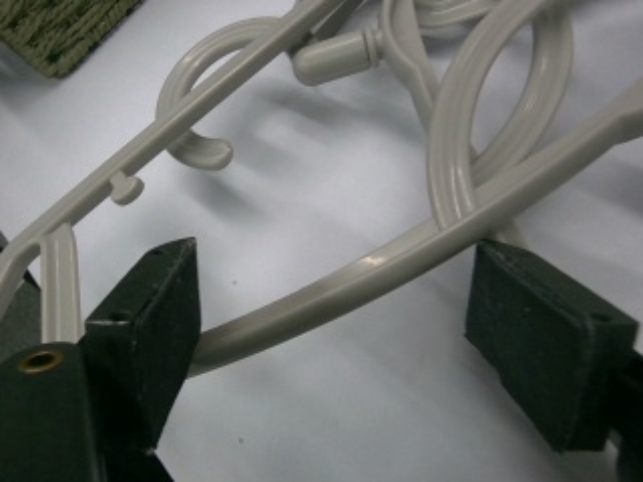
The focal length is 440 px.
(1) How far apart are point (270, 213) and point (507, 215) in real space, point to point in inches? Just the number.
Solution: 3.5
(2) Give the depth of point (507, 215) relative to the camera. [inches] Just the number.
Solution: 3.4
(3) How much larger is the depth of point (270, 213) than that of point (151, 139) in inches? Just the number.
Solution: 0.9
